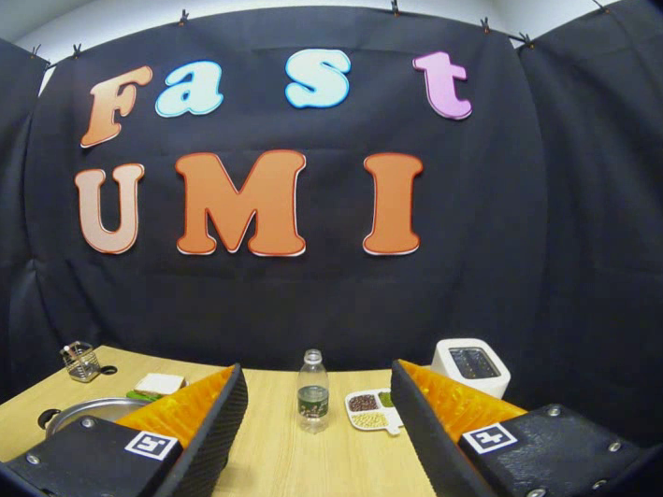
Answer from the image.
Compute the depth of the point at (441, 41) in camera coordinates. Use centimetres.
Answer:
71.0 centimetres
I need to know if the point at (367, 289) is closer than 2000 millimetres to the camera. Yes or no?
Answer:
yes
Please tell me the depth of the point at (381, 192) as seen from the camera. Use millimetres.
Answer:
754 millimetres
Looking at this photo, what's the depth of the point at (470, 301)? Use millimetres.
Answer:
812 millimetres
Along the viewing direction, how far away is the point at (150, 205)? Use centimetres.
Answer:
69.1 centimetres
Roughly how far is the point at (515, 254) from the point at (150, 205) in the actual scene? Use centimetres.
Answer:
108.0 centimetres
